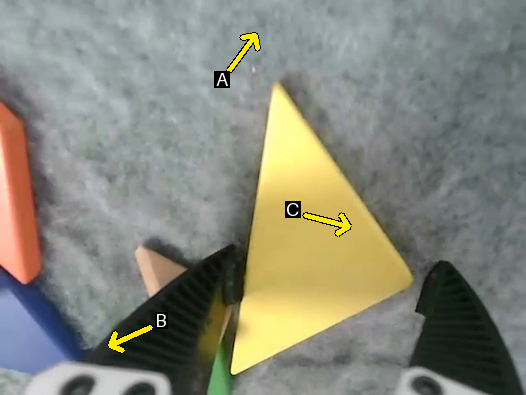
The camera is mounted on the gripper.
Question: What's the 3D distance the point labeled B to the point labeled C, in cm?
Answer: distance from the point labeled B to the point labeled C is roughly 7 cm

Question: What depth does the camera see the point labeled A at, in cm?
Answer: From the viewpoint of this photo, the point labeled A is 9 cm away.

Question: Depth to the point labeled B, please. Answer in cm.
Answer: Relative to the camera, the point labeled B sits at a depth of 8 cm.

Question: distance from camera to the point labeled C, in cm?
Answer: The camera depth at the point labeled C is 10 cm.

